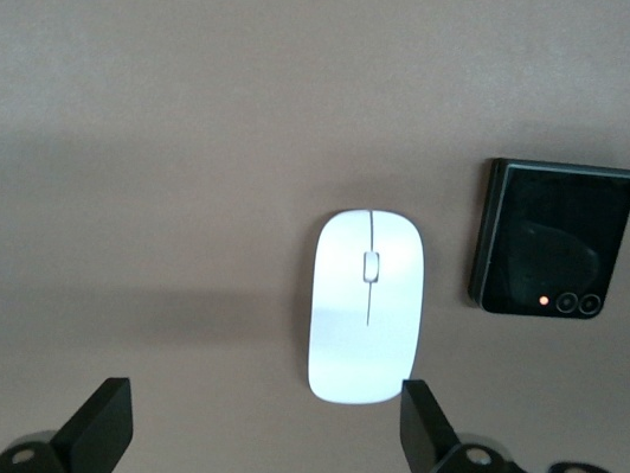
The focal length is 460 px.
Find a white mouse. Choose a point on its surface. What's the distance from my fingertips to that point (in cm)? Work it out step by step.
Where the fingertips would meet: pixel (266, 405), depth ≈ 16.4 cm
White mouse: pixel (368, 256), depth ≈ 23.2 cm
Ahead = object depth − fingertip depth = 23.2 − 16.4 = 6.8 cm
Right of the fingertips ≈ 4.8 cm
Down from the fingertips ≈ -5.0 cm
Total distance = √(ahead² + right² + down²) = √(6.8² + 4.8² + (-5.0)²) = 9.7 cm
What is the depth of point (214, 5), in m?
0.220
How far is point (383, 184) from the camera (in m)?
0.244
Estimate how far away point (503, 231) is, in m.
0.238
